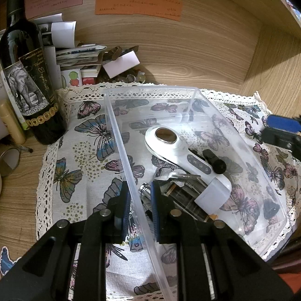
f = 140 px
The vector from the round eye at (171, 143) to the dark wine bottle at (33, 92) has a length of 207 millimetres.
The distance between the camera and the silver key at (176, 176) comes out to 184 millimetres.
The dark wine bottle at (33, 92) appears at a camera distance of 133 millimetres.
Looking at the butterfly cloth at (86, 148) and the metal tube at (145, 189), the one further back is the butterfly cloth.
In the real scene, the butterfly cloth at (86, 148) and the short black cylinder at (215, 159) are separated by 195 millimetres, point to point.
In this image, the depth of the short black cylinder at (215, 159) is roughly 193 millimetres.
